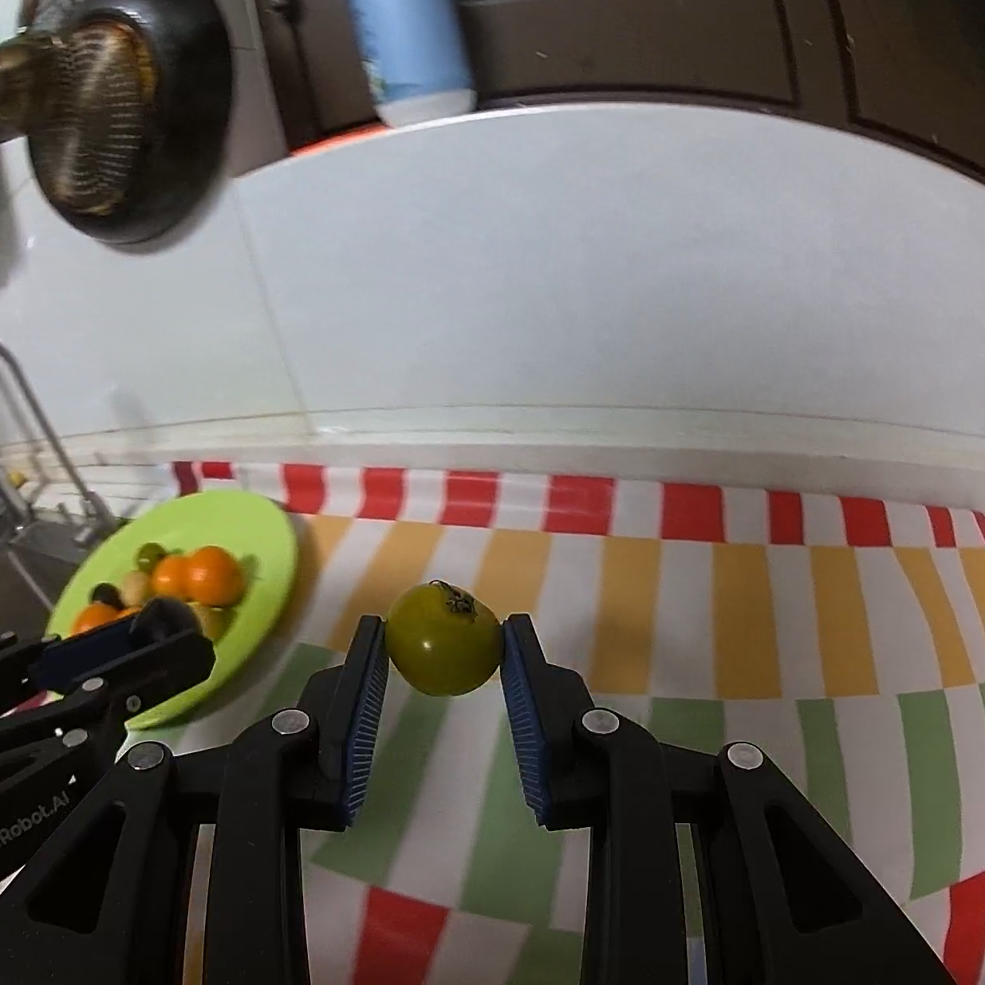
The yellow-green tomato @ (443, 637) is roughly 1.2 in across.
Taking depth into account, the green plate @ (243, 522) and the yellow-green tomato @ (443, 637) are 11.0 in apart.
